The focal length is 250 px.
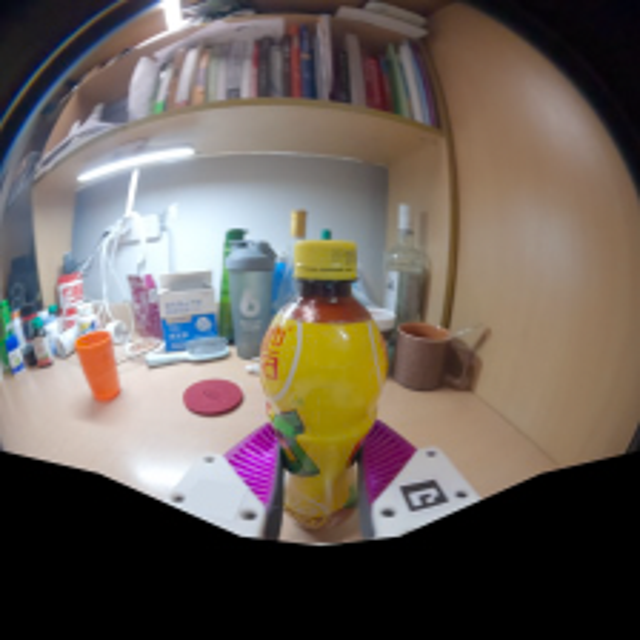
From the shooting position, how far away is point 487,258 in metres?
0.332

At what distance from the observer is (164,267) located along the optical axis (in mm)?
639

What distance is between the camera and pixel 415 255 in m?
0.462

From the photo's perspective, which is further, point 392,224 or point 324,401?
point 392,224

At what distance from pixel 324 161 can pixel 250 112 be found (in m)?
0.400

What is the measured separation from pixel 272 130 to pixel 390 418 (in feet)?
1.786

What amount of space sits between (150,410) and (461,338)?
521 millimetres

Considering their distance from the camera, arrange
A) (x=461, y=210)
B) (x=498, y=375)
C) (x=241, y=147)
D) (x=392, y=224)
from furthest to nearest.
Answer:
(x=392, y=224)
(x=241, y=147)
(x=461, y=210)
(x=498, y=375)

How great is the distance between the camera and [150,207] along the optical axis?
57.7cm

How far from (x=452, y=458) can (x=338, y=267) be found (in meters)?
0.266

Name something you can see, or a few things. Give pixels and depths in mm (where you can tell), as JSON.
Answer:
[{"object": "yellow bottle", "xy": [324, 381], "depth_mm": 82}, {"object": "orange cup", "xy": [101, 364]}, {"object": "brown mug", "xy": [427, 355], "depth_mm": 361}, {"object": "grey-green tumbler", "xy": [250, 295], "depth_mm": 426}, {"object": "red coaster", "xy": [212, 398], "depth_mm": 319}, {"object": "desk", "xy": [130, 435], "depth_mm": 209}]

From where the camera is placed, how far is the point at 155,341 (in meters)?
0.486

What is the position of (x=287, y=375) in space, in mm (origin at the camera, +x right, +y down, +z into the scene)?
(-12, 20, 85)

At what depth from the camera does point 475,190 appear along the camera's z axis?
325 millimetres

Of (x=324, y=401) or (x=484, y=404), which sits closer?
(x=324, y=401)

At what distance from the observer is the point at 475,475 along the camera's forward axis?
0.188 metres

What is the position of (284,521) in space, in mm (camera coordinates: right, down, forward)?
(-31, 171, 155)

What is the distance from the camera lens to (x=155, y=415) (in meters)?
0.262
